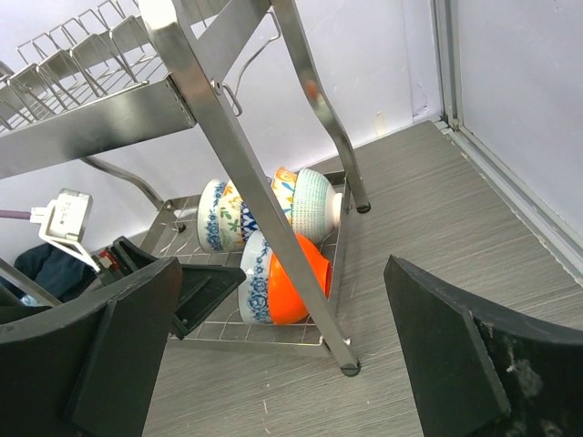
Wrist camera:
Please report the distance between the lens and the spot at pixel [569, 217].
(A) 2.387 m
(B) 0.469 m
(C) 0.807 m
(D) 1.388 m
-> B
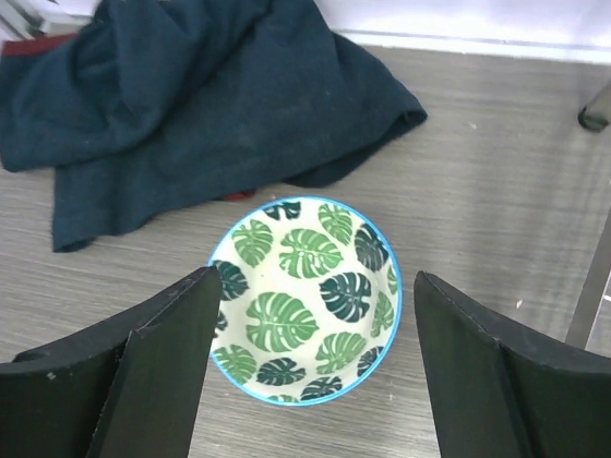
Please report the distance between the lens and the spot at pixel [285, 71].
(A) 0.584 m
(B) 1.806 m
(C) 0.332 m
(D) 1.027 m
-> C
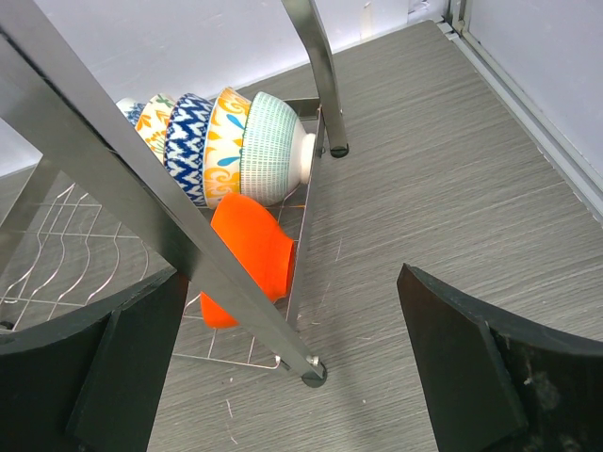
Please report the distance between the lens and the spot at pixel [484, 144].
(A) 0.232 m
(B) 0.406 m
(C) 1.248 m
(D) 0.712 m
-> B
